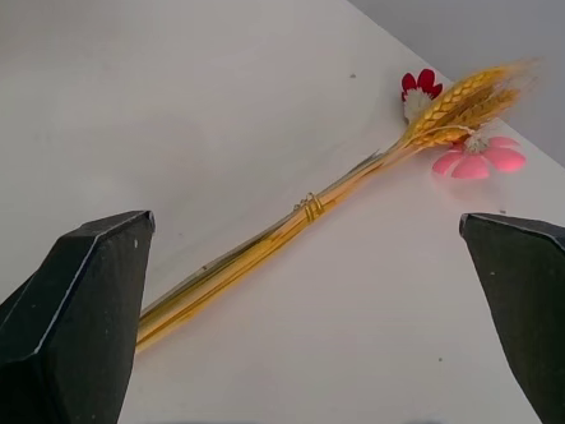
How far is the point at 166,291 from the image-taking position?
0.616ft

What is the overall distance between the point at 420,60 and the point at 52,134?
256 millimetres

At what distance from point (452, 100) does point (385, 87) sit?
0.051 m

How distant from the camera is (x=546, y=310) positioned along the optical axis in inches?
3.06

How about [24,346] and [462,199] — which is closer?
[24,346]

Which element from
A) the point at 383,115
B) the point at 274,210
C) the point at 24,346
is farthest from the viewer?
the point at 383,115

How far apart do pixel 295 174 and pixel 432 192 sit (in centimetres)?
8.8

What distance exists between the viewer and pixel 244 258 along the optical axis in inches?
8.18

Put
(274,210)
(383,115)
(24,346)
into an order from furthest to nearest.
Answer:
(383,115) → (274,210) → (24,346)

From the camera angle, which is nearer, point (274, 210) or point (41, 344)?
point (41, 344)

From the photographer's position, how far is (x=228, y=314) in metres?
0.195

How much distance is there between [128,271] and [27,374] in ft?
0.105

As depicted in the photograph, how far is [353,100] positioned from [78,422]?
26.2 cm

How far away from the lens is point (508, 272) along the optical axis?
89mm

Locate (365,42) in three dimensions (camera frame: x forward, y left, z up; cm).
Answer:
(33.7, -5.6, 11.5)

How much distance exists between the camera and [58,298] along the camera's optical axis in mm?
65

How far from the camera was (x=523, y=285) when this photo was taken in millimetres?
84

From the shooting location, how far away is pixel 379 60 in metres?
0.333

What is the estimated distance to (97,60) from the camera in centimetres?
23.1

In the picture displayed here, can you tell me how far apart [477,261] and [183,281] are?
0.394ft

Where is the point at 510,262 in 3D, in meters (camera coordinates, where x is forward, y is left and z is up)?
(0.087, -0.039, -0.009)

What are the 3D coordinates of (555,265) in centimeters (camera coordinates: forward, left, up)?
(7.5, -4.0, -0.8)
